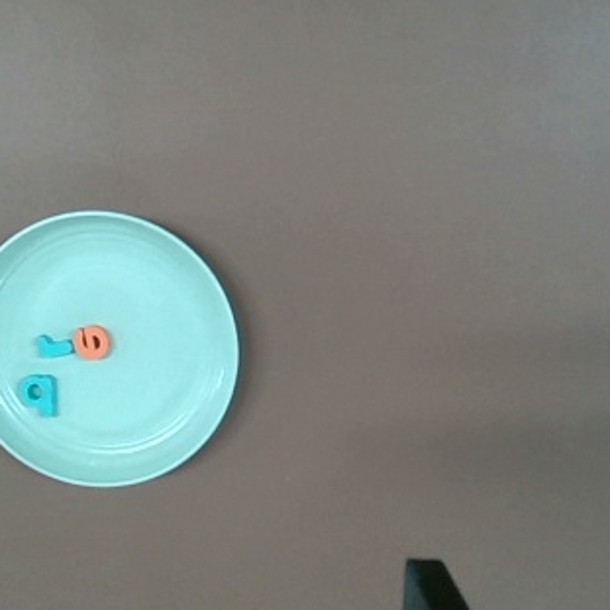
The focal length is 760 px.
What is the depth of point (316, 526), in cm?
57.2
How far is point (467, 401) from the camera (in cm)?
55.3
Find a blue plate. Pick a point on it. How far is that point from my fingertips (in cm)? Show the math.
Where the fingertips would meet: at (188, 575), depth ≈ 16.4 cm
Blue plate: at (140, 408), depth ≈ 55.9 cm
Forward = object depth - fingertip depth = 55.9 - 16.4 = 39.5 cm
Right of the fingertips ≈ -6.1 cm
Down from the fingertips ≈ 2.1 cm
Distance = √(forward² + right² + down²) = √(39.5² + (-6.1)² + 2.1²) = 40.0 cm
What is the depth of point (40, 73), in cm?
53.0
